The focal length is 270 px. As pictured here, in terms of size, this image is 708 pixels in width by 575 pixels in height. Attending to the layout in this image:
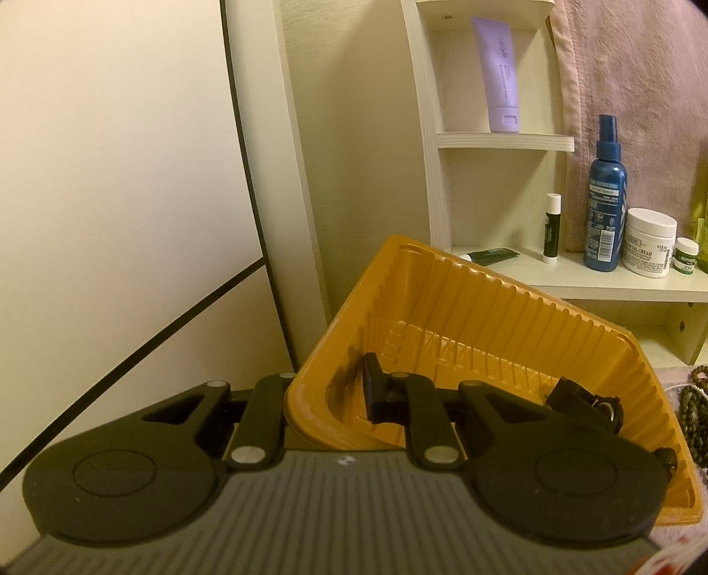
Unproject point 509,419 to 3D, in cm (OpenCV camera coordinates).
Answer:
(4.6, 3.9, 6.9)

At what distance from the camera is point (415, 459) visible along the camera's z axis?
5.4 centimetres

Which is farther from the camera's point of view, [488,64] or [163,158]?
[163,158]

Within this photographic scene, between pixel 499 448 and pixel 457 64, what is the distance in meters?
0.458

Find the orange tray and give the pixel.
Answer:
[509, 309]

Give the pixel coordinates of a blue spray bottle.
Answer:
(606, 199)

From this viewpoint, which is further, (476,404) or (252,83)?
(252,83)

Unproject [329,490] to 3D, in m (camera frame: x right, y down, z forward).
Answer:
(-0.005, 0.039, 0.045)

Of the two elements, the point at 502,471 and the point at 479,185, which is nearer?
the point at 502,471

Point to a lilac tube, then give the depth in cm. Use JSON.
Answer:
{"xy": [498, 75], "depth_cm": 21.5}

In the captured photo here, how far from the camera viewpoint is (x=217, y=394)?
80 mm

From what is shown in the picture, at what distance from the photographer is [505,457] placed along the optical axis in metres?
0.048

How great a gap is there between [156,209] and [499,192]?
0.532 meters

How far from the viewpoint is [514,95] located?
22.4 cm

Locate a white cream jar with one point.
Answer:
(650, 243)

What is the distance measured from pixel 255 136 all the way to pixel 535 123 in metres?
0.521

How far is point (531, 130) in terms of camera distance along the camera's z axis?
0.289 metres

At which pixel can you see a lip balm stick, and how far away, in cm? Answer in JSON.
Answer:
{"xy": [551, 228], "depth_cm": 27.4}

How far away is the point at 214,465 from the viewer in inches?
1.94

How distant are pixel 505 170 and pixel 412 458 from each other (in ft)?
1.317

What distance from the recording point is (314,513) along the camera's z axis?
39 millimetres

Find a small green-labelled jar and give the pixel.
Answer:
(686, 256)

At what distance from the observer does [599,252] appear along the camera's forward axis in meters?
0.234
